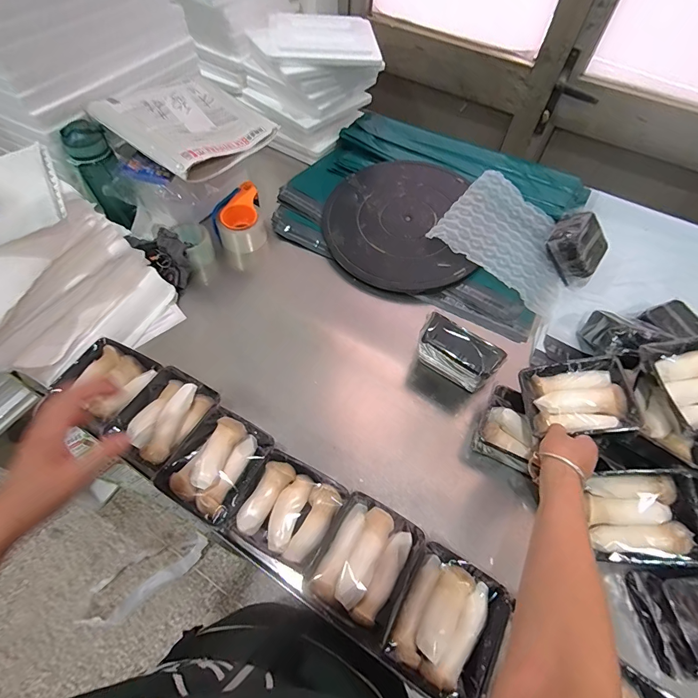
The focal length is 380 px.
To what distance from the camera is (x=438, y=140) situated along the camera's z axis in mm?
1052

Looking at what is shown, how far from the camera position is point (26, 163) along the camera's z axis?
57.7 cm

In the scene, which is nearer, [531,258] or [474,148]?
[531,258]

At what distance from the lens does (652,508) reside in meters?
0.53

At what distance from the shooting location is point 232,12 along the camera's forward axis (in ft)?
3.09

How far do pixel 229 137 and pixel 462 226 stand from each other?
535 mm

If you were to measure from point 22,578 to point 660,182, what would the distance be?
2.25 metres

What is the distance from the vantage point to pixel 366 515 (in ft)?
1.77

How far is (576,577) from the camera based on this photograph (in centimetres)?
33.2

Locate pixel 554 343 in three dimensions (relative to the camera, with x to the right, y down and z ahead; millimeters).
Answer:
(416, -10, 761)

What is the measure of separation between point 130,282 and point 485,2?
1.39m

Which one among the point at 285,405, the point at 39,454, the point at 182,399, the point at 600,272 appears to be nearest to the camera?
the point at 39,454

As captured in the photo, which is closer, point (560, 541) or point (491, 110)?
point (560, 541)

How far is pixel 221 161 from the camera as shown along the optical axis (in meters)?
0.76

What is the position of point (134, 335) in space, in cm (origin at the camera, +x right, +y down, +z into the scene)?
(-40.4, -2.5, 71.0)

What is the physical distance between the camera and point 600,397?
1.818 feet

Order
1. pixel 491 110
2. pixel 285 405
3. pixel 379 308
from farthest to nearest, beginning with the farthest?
pixel 491 110, pixel 379 308, pixel 285 405

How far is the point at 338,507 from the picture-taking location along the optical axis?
0.53 meters

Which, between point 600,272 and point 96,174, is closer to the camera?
point 96,174

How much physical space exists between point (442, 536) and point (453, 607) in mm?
92

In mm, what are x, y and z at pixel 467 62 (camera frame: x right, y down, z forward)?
(350, -846, 1109)

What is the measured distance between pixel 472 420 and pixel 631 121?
0.97 metres

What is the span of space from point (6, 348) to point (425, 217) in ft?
2.68
